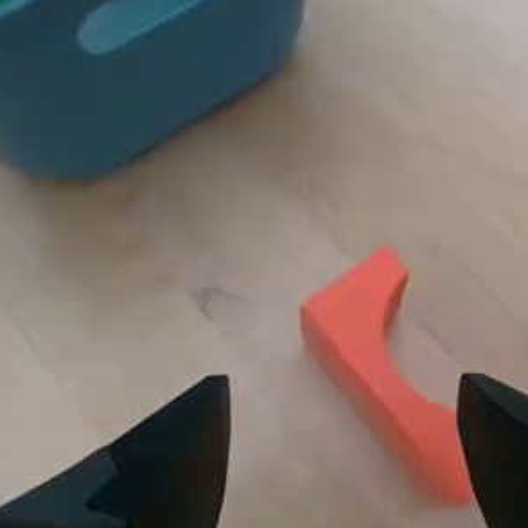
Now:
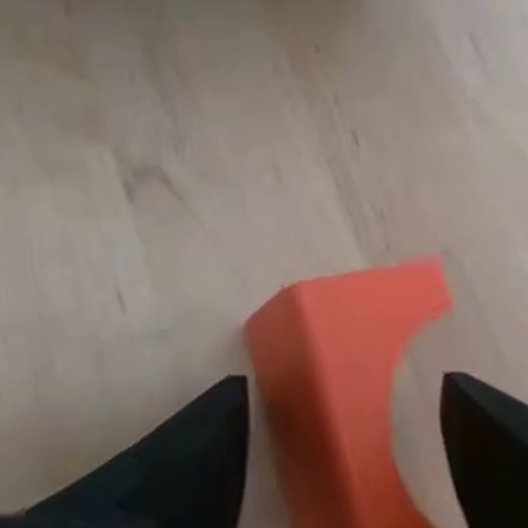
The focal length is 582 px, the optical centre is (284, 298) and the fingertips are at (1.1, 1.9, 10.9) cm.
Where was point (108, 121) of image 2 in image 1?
[174, 274]
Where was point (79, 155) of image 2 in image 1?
[162, 299]
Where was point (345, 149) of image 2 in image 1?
[331, 217]
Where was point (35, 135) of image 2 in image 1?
[128, 296]
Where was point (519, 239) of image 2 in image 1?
[487, 211]
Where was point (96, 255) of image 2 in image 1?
[200, 356]
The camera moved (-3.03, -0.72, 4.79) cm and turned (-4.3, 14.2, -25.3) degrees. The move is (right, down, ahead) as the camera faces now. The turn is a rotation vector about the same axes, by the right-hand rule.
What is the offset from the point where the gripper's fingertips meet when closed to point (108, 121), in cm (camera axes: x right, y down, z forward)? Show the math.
In image 1: (174, 274)
Lens distortion: small
Without the rotation = (174, 274) rotated by (4.3, -14.2, 25.3) degrees = (51, 146)
Disparity in x = 51 - 108 = -57 px
Pixels from centre = 51 - 284 = -233 px
Depth = (focal length * move right - pixels from centre * move ahead) / disparity = (582 * (-3.03) - (-233) * 4.79) / (-57) = (-1763.46 - (-1116.07)) / (-57) = -647.39 / (-57) = 11.4 cm
Right of the camera = (x - centre x) * depth / focal length = (108 - 284) * 11.4 / 582 = -3.4 cm
Down from the camera = (y - centre y) * depth / focal length = (121 - 298) * 11.4 / 582 = -3.5 cm
Offset = (right, down, depth) - fingertips = (-3.4, -3.5, 11.4) - (1.1, 1.9, 10.9) = (-4.5, -5.4, 0.5) cm
Would closing now pinch that exact spot? no
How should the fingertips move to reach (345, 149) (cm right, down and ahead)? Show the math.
In image 1: (331, 217)
Lens distortion: small
Without the rotation = (331, 217) rotated by (4.3, -14.2, 25.3) degrees = (231, 170)
Disparity in x = 231 - 345 = -114 px
Pixels from centre = 231 - 284 = -53 px
Depth = (focal length * move right - pixels from centre * move ahead) / disparity = (582 * (-3.03) - (-53) * 4.79) / (-114) = (-1763.46 - (-253.87)) / (-114) = -1509.59 / (-114) = 13.2 cm
Right of the camera = (x - centre x) * depth / focal length = (345 - 284) * 13.2 / 582 = 1.4 cm
Down from the camera = (y - centre y) * depth / focal length = (149 - 298) * 13.2 / 582 = -3.4 cm
Offset = (right, down, depth) - fingertips = (1.4, -3.4, 13.2) - (1.1, 1.9, 10.9) = (0.3, -5.3, 2.3) cm
Would closing now pinch that exact spot? no
